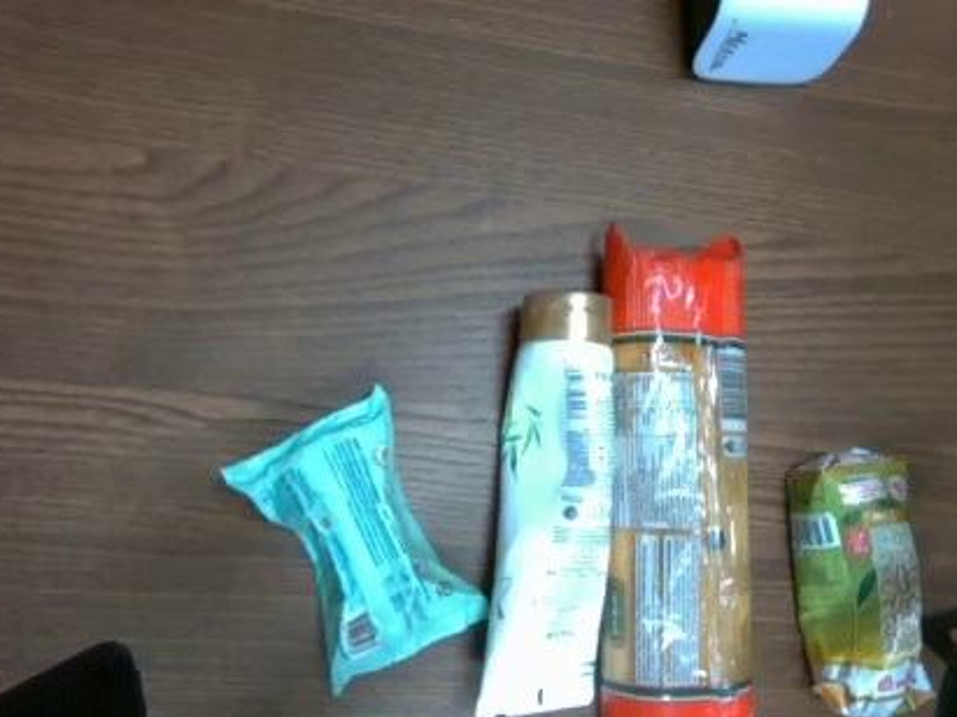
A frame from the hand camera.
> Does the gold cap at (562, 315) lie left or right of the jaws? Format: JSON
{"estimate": "right"}
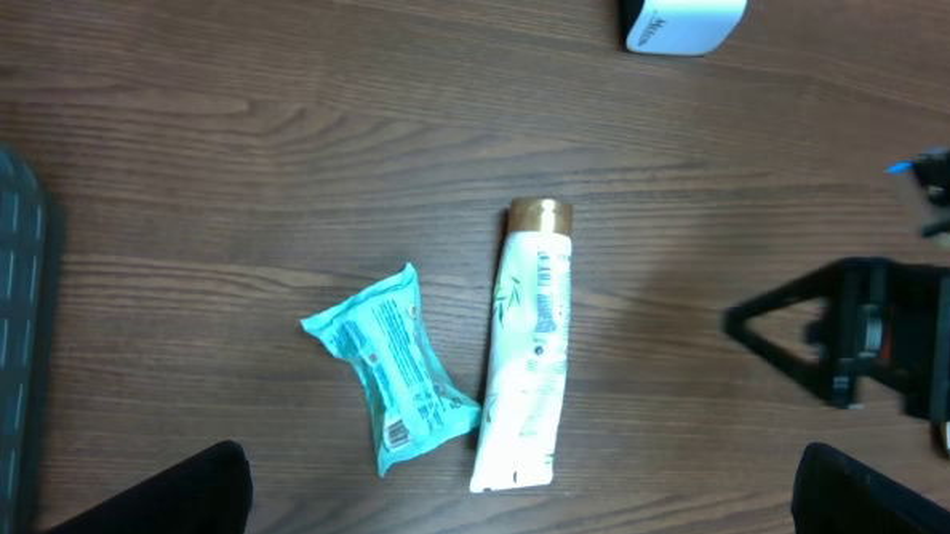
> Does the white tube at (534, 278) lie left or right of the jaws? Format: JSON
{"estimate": "right"}
